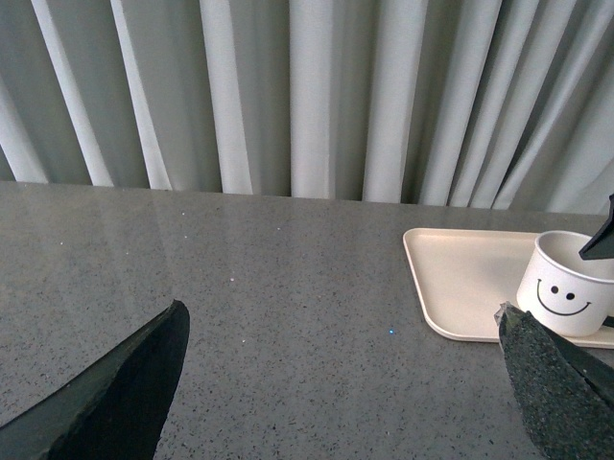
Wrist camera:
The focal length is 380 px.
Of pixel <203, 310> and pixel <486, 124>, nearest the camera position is pixel <203, 310>.
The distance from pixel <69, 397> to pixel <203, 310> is 15 inches.
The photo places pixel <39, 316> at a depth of 17 inches.
